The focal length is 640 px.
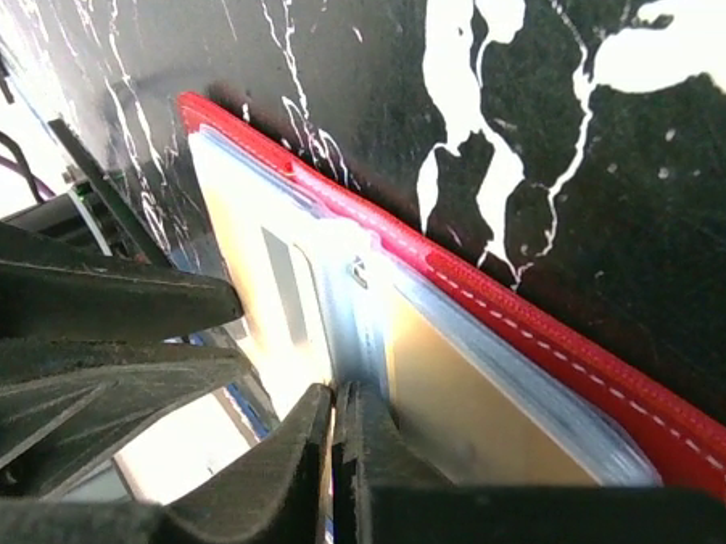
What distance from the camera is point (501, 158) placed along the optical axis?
0.084 meters

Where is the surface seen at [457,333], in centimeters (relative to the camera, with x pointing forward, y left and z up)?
(10.1, -1.5, -1.0)

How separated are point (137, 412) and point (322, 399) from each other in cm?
7.6

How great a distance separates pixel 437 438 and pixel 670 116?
0.078 metres

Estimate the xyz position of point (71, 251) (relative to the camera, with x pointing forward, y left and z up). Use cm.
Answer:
(16.8, 7.7, 0.5)

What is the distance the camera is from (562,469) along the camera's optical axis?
9.0 cm

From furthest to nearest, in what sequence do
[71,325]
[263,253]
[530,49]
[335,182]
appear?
[71,325] → [263,253] → [335,182] → [530,49]

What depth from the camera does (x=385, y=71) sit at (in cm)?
9.7

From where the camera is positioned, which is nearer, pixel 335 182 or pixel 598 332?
pixel 598 332

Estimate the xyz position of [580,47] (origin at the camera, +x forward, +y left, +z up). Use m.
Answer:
(0.066, -0.022, 0.023)

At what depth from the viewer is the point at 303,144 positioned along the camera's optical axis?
13.2cm

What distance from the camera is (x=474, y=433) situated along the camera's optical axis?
0.354ft

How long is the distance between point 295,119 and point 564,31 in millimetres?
72

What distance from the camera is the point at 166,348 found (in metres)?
0.164

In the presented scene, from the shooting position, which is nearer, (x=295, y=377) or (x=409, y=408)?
(x=409, y=408)

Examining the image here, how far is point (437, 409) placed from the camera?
11.6 cm

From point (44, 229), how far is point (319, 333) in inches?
11.90

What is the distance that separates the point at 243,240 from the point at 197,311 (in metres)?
0.033

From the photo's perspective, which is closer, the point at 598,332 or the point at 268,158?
the point at 598,332

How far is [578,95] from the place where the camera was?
6.9 cm

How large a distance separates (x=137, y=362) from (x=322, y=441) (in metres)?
0.067

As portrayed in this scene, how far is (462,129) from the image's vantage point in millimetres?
88

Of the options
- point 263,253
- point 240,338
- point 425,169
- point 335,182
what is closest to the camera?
point 425,169
